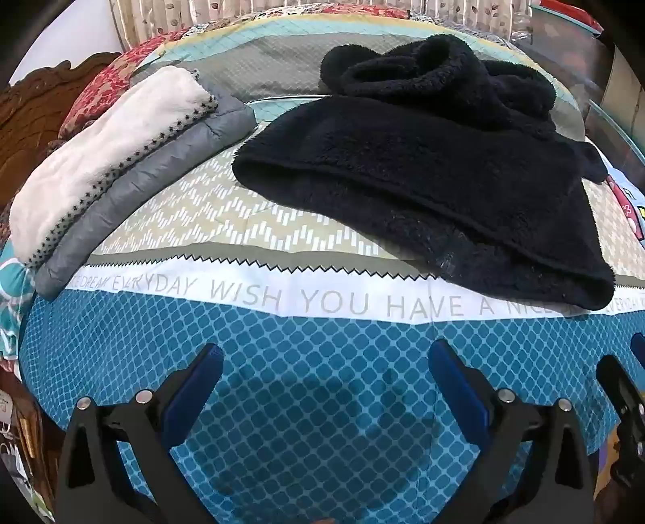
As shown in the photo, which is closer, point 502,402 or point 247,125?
point 502,402

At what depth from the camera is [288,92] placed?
0.403 meters

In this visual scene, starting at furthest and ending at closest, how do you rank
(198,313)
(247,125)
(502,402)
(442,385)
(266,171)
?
(247,125) → (266,171) → (198,313) → (442,385) → (502,402)

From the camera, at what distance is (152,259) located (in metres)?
0.228

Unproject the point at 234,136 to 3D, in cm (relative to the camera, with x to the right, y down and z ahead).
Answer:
(-13.5, -20.9, 31.8)

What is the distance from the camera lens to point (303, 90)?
1.333 ft

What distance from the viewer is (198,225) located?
9.78 inches

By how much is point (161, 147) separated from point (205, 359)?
340 millimetres

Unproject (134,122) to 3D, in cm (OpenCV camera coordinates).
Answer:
(-27.9, -22.3, 23.4)

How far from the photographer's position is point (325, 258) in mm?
220

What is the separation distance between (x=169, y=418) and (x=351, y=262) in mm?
183

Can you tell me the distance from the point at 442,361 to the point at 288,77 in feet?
1.833

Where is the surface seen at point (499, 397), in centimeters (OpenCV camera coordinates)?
(6.3, 4.4, 6.3)

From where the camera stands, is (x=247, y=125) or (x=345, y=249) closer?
(x=345, y=249)

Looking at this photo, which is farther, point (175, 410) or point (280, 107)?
point (280, 107)

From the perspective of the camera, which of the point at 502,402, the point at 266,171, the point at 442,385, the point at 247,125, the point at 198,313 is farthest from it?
the point at 247,125

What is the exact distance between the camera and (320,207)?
0.794ft

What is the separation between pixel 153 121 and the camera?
246 mm

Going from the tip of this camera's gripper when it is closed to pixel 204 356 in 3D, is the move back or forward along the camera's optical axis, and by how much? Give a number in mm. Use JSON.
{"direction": "back", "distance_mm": 35}

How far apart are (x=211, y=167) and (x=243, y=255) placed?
0.177 meters

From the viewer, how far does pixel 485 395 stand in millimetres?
67

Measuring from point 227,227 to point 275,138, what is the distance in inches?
4.42

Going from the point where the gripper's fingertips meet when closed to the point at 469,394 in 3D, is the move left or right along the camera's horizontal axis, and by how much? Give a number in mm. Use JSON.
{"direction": "right", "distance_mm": 54}

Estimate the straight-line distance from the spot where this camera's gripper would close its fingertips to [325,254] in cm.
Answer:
10.5

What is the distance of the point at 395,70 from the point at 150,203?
385 mm

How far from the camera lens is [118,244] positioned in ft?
0.838

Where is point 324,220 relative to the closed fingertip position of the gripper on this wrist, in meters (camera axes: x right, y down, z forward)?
(0.002, -0.087, 0.113)
